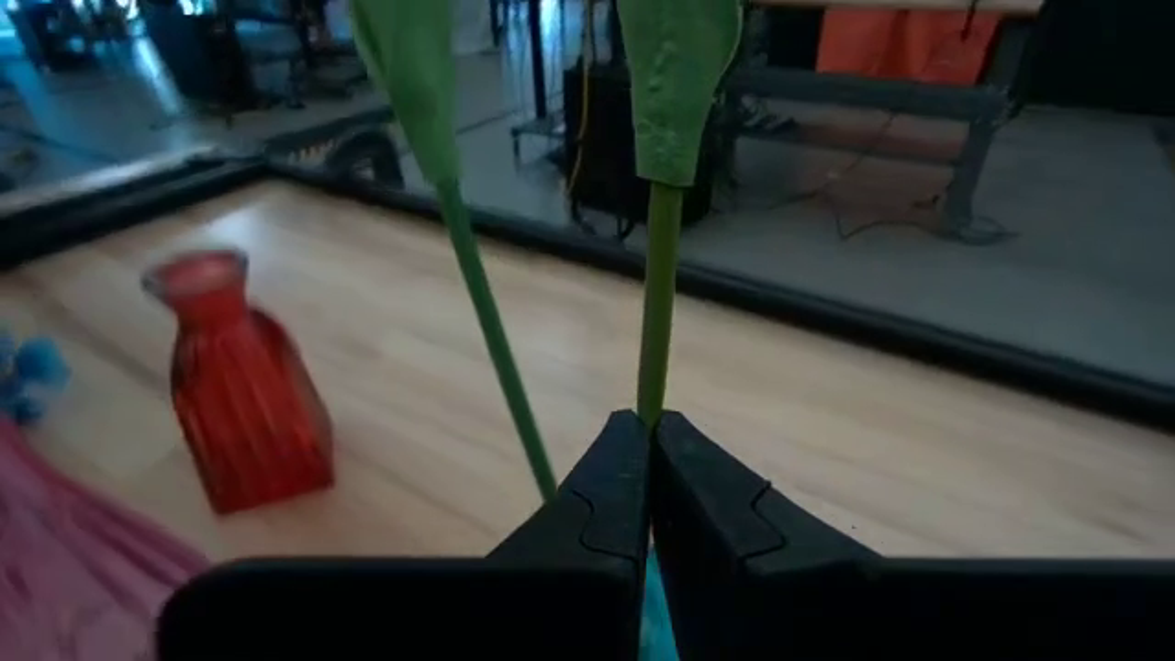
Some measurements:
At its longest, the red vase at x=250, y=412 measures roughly 112 millimeters.
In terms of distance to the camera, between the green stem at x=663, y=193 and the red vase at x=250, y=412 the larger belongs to the red vase.
